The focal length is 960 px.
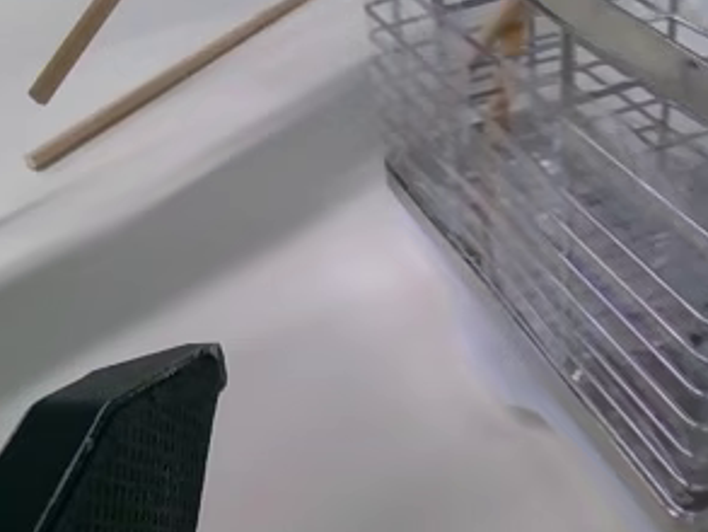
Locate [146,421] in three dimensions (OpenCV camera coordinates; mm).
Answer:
(-17, 13, 80)

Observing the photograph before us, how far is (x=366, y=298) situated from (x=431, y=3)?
113 mm

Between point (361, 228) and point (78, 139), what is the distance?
0.164 metres

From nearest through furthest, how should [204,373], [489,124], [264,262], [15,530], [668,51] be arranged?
1. [15,530]
2. [204,373]
3. [668,51]
4. [489,124]
5. [264,262]

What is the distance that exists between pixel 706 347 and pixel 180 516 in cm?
16.0

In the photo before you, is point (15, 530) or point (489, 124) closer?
point (15, 530)

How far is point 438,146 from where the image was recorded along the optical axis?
333 millimetres

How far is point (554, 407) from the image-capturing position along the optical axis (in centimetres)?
29.2

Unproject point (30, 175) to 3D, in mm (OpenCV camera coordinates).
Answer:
(-151, -42, 459)

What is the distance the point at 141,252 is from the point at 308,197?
7.4 cm

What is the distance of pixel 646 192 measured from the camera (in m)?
0.220

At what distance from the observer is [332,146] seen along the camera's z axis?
1.478 feet

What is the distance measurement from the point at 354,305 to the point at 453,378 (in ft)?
0.179

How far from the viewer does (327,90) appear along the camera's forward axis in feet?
1.627

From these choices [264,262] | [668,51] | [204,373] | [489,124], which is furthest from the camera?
[264,262]

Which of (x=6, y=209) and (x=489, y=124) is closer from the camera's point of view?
(x=489, y=124)

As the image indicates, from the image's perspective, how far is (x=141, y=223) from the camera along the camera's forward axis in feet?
1.364

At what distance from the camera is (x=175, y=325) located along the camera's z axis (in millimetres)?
357

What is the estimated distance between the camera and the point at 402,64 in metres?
0.339

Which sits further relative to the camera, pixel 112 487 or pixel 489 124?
pixel 489 124

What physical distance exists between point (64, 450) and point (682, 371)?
185 millimetres

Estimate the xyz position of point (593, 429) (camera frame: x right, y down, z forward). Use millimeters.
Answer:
(70, 47, 271)

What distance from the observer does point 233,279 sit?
376 mm
